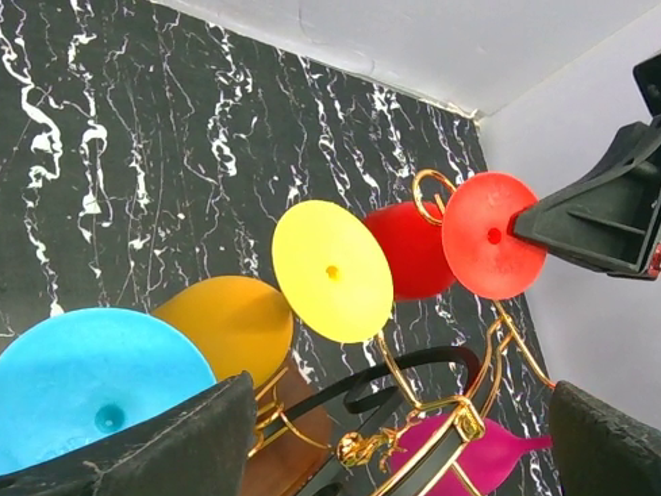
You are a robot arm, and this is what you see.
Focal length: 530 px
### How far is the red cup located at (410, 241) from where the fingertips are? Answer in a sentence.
The Euclidean distance from the gripper fingertips to the red cup located at (410, 241) is 9.7 in.

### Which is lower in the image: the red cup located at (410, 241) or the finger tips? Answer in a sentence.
In the image, the finger tips appear lower than the red cup located at (410, 241).

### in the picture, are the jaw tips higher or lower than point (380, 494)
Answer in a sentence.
The jaw tips are higher in the picture.

